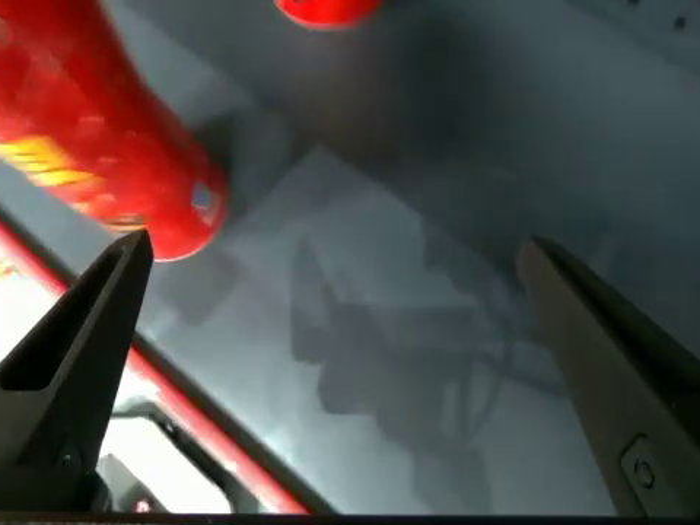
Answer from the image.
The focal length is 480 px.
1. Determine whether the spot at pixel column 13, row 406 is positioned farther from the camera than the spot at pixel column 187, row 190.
no
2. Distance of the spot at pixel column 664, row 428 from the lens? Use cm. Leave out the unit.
7.7
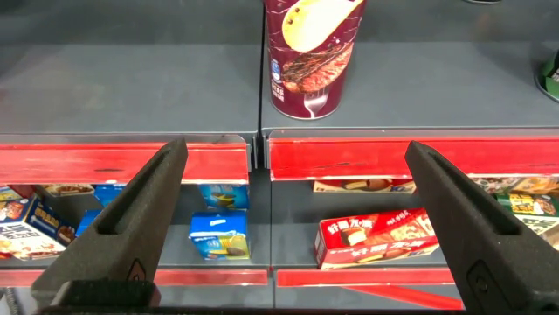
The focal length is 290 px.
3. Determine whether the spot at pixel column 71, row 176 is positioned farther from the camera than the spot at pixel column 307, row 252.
no
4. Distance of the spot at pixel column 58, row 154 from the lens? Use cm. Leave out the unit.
25.4
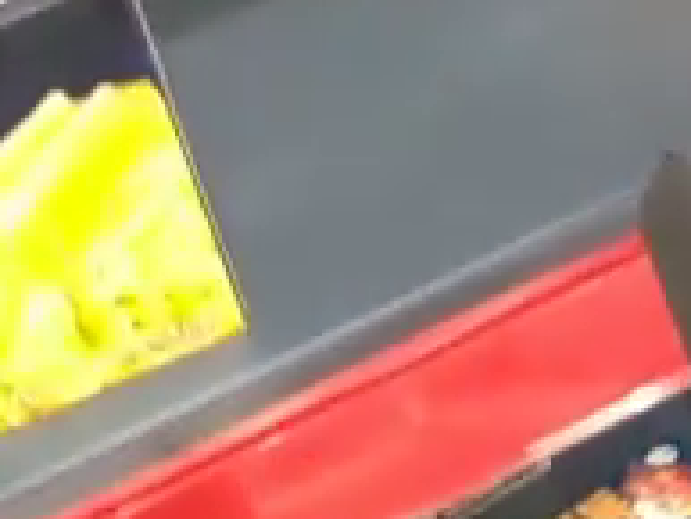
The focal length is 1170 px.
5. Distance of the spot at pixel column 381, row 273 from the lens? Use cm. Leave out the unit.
29.0
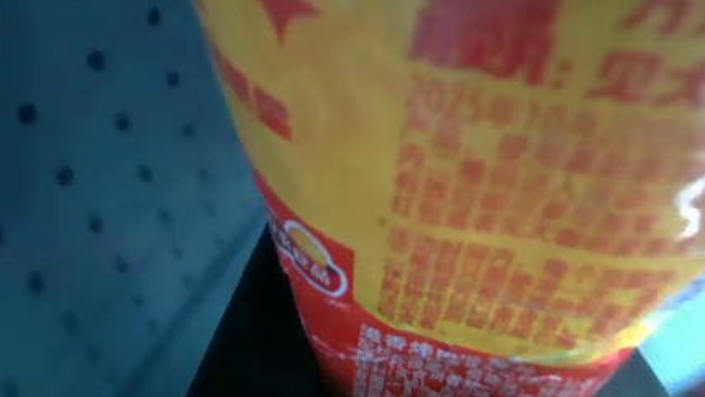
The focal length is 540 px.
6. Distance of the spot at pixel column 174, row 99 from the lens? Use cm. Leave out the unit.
18.8
